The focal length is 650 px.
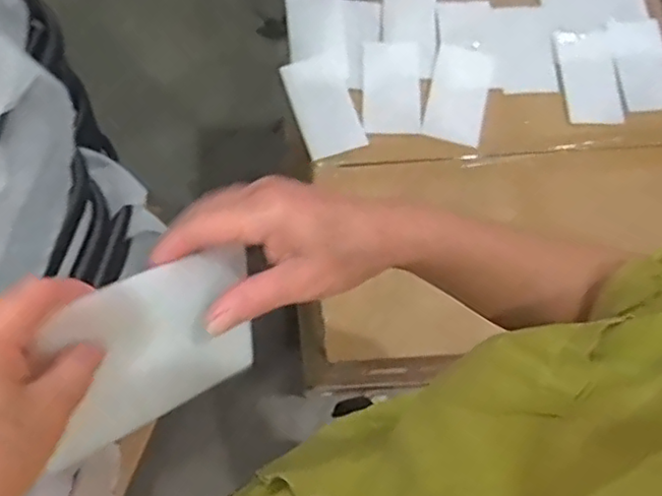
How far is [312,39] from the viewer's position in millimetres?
935

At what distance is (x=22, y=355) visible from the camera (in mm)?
249

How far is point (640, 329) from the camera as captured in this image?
0.924 feet

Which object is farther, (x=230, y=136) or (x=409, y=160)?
(x=230, y=136)

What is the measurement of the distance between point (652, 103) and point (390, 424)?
2.568 feet

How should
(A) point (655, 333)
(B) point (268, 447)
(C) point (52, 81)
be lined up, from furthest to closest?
(B) point (268, 447)
(C) point (52, 81)
(A) point (655, 333)

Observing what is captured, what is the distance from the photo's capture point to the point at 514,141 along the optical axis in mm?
942

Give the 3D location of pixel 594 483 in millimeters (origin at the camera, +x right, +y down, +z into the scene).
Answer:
(90, 81, 230)

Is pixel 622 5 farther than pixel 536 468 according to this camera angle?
Yes

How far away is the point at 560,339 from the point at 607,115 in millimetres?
865

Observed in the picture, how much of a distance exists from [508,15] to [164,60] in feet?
3.111

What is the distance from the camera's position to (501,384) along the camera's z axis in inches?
11.67

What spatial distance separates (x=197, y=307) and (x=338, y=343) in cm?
46.1

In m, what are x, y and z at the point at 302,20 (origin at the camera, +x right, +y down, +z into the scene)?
(-0.042, -0.328, 0.948)

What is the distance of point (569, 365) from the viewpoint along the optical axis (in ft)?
0.922

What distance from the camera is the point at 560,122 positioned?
94.4cm

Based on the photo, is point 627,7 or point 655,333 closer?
point 655,333

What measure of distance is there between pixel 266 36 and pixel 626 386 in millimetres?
1512

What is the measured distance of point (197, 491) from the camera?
1262 mm

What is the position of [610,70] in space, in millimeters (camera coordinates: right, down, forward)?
(411, -262, 999)

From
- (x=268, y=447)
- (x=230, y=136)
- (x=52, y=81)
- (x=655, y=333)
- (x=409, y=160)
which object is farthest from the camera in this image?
(x=230, y=136)

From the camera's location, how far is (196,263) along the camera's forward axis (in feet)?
1.158

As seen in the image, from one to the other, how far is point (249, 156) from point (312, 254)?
1.380m
